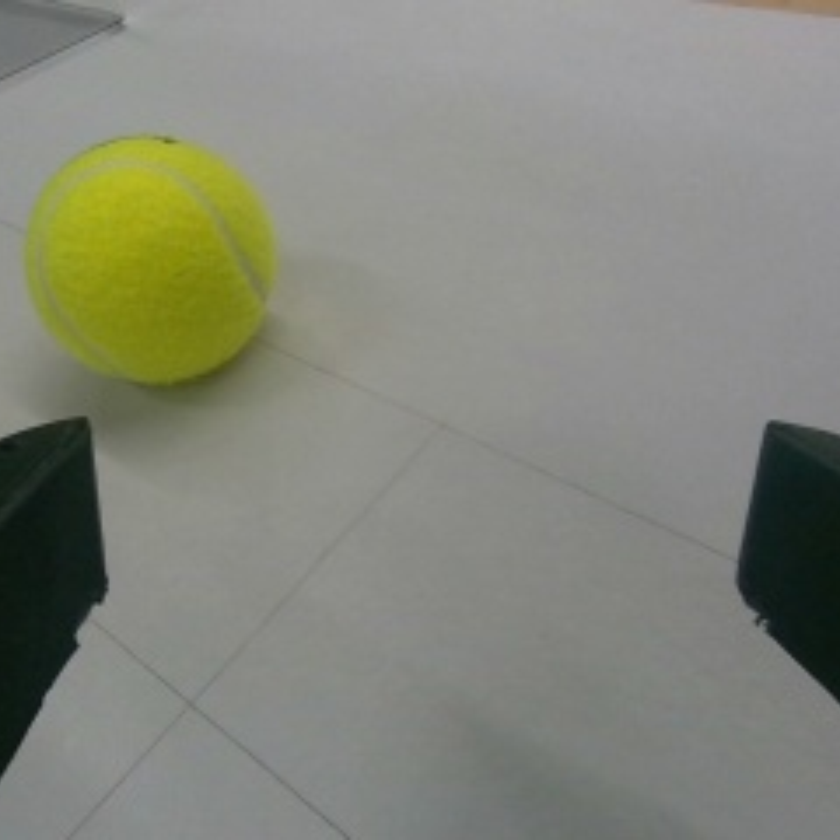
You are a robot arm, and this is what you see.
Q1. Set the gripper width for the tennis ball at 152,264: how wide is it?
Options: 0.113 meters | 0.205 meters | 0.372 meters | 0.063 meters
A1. 0.063 meters

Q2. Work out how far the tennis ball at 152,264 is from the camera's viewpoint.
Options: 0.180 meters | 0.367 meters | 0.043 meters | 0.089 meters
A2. 0.180 meters

